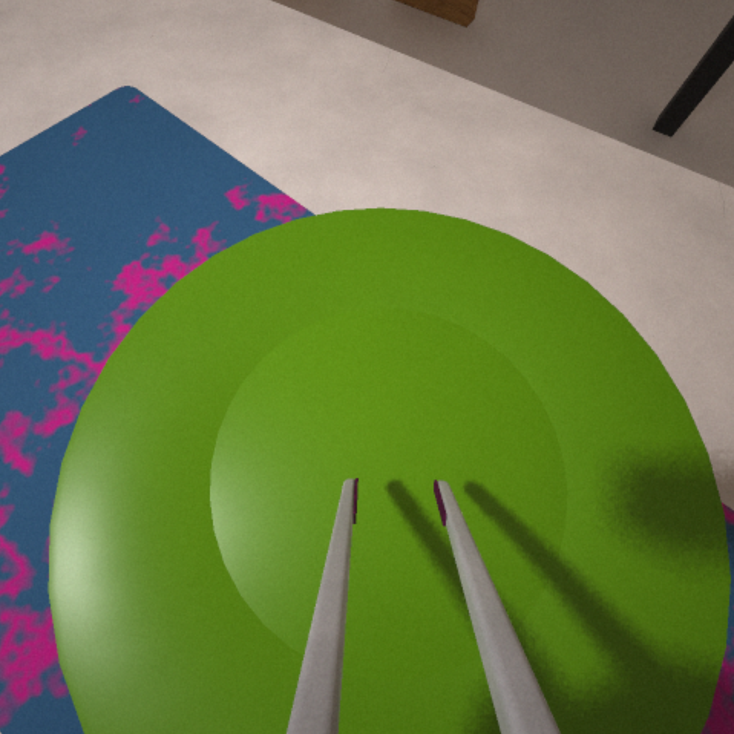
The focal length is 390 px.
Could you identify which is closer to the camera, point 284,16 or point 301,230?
point 301,230

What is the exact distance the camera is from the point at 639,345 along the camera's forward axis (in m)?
0.184

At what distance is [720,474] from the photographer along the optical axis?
17.9 centimetres

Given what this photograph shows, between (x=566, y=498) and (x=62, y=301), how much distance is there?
0.263m

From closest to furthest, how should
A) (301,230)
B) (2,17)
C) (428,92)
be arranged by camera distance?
1. (301,230)
2. (428,92)
3. (2,17)

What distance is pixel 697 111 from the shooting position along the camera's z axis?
162.4 cm

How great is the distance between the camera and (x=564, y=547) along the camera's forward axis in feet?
0.528

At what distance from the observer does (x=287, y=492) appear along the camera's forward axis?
0.546 ft

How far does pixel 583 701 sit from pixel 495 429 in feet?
0.319

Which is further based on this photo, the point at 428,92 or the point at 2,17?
the point at 2,17

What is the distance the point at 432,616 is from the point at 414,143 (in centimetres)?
26.3

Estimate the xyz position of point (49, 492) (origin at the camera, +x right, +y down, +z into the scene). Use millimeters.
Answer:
(-136, 54, 168)

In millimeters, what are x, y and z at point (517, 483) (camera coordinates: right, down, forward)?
(65, 50, 170)

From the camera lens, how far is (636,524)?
15.9cm

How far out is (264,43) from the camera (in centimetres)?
28.8

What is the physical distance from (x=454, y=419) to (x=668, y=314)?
136mm

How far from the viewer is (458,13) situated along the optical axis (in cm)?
177.3

